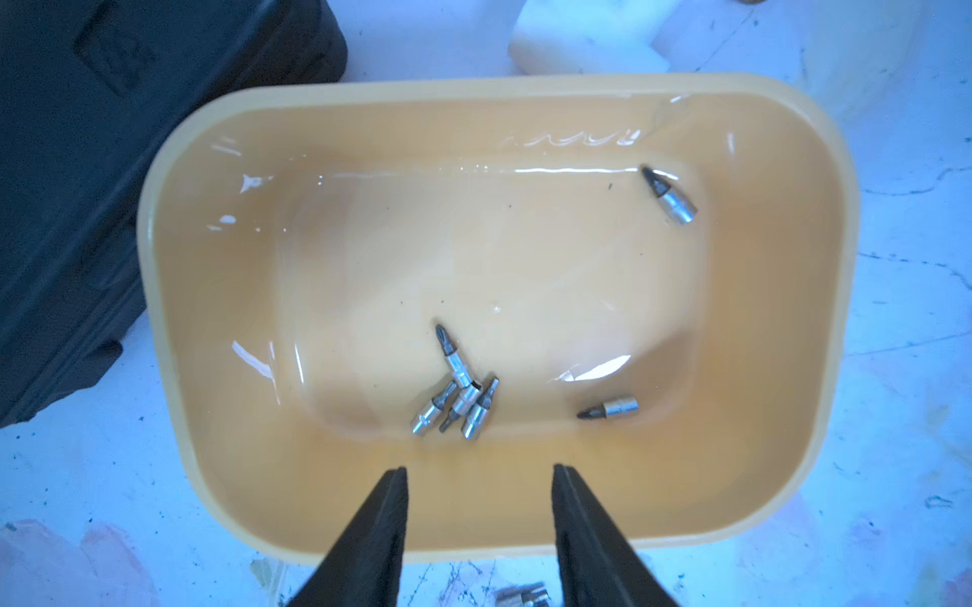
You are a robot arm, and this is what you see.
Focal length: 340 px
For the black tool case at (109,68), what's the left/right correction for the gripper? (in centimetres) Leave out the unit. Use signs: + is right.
-11.5
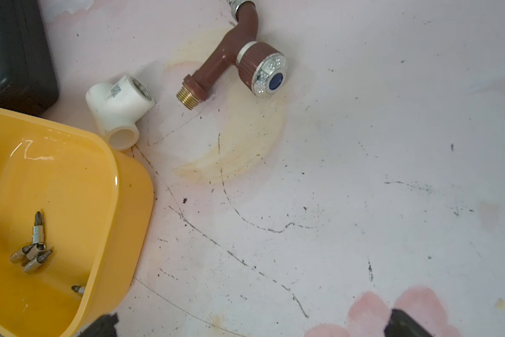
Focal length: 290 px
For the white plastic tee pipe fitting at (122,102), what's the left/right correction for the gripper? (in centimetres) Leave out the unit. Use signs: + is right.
-12.2
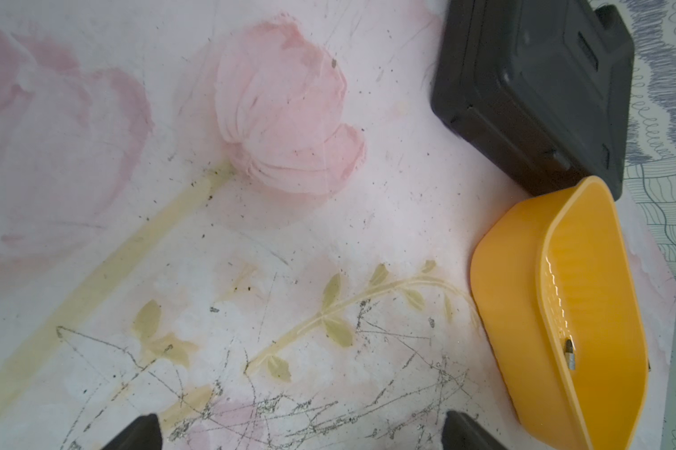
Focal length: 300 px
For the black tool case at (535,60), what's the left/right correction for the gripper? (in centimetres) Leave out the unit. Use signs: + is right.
17.4
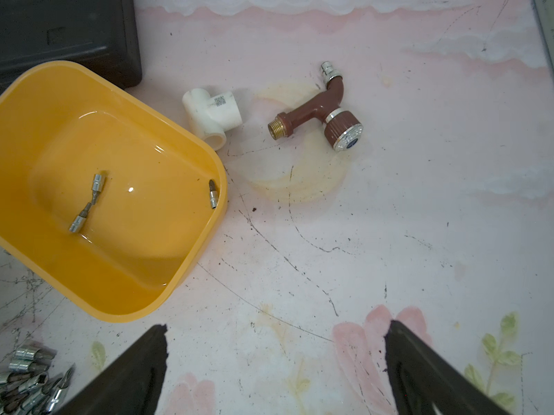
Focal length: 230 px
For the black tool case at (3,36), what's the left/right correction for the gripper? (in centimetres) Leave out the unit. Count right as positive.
-28.5
